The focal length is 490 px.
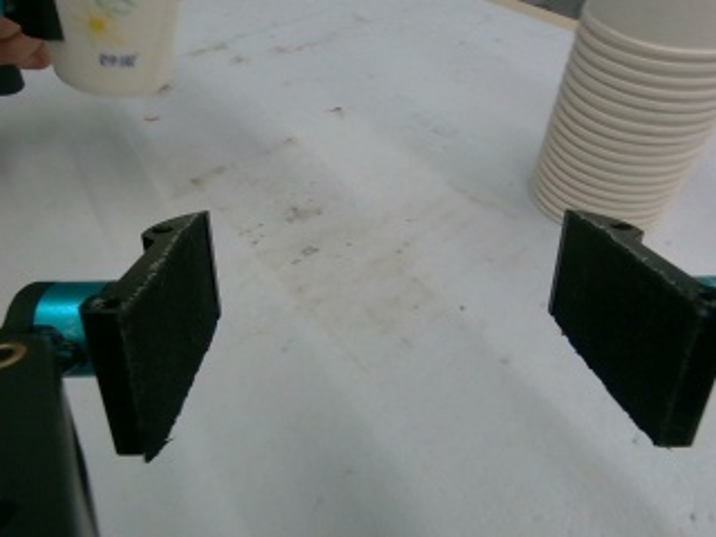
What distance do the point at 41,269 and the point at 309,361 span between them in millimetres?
155

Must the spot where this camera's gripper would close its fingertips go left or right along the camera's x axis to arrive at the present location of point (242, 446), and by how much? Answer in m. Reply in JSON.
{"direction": "left", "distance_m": 0.050}

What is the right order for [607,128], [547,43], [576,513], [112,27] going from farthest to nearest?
[547,43] → [607,128] → [112,27] → [576,513]

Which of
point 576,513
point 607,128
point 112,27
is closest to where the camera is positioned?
point 576,513

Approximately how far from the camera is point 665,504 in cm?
16.8

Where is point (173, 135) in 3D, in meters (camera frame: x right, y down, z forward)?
(-0.129, -0.093, 0.335)

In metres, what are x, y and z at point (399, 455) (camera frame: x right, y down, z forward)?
(0.015, 0.069, 0.181)

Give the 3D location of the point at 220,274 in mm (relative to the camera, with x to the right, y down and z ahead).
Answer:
(-70, 3, 245)

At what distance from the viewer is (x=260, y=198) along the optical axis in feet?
0.935

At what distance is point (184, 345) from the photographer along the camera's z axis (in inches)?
3.58

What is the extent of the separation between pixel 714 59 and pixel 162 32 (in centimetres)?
22.5

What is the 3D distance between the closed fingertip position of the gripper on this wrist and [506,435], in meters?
0.106

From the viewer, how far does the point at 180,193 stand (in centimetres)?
29.0

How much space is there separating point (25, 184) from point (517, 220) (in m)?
0.300

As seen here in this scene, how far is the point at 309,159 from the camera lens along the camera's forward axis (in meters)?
0.311

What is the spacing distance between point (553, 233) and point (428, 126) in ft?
0.403

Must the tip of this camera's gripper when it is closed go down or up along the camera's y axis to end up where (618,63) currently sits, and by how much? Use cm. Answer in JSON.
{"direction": "up", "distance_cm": 9.1}

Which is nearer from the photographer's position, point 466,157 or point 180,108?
point 466,157

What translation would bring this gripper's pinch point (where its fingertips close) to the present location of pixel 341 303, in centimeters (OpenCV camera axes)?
(-1.4, 1.0, 11.8)

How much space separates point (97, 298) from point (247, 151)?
263 mm

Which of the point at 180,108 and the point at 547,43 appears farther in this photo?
the point at 547,43

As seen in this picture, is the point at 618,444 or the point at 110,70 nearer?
the point at 618,444

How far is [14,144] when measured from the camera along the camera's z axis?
33.2 cm

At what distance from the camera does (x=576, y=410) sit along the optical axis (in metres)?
0.192

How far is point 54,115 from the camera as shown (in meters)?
0.358

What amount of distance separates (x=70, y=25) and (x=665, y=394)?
236 millimetres

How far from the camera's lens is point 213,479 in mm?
176
